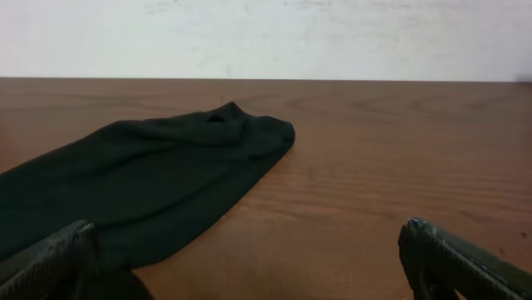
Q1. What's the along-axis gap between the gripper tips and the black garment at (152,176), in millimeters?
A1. 221mm

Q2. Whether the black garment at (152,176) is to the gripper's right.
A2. no

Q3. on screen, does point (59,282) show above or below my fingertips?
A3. below

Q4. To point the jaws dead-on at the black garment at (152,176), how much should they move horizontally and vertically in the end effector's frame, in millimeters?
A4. 108mm to the left and 138mm down

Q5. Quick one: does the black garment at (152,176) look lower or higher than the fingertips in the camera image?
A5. higher

